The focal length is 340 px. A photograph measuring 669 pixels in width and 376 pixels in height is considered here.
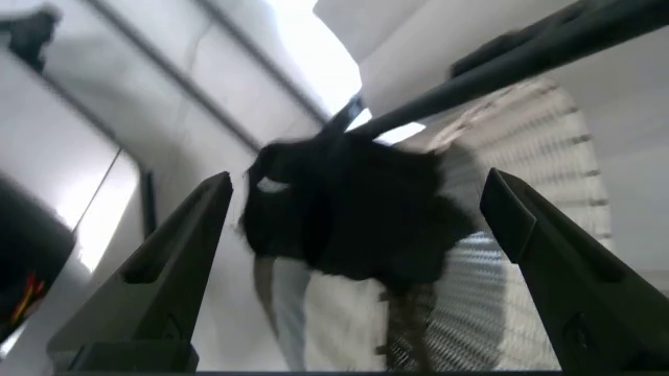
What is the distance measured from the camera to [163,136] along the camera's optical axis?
0.597 meters

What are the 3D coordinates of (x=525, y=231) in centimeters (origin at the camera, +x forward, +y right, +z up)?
(16.9, 9.8, -2.1)

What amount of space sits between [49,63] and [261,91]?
13.56 inches

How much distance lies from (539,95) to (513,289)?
270mm

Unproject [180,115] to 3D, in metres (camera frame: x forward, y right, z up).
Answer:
(0.606, -0.279, 0.138)

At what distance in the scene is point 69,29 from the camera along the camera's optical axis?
535mm

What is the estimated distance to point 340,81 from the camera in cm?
70.8

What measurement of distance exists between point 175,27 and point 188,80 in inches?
3.75

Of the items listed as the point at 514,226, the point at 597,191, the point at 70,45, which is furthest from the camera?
the point at 70,45

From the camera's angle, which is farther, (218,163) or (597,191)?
(218,163)

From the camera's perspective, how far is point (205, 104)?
62.2cm

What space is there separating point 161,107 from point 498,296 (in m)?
0.640

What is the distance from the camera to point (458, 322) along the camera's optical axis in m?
0.555

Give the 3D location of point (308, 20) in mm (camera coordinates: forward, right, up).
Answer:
(678, -49, 349)

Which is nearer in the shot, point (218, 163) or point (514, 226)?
point (514, 226)

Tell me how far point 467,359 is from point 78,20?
83.5 cm

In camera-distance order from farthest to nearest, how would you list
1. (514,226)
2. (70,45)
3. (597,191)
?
(70,45) → (597,191) → (514,226)

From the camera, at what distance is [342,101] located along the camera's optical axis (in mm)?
712

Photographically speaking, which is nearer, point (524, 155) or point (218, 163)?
point (524, 155)

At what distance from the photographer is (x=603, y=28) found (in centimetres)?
19.8

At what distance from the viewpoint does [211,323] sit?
61.2cm

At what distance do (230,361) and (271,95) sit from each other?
1.702 feet

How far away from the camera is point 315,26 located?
683mm
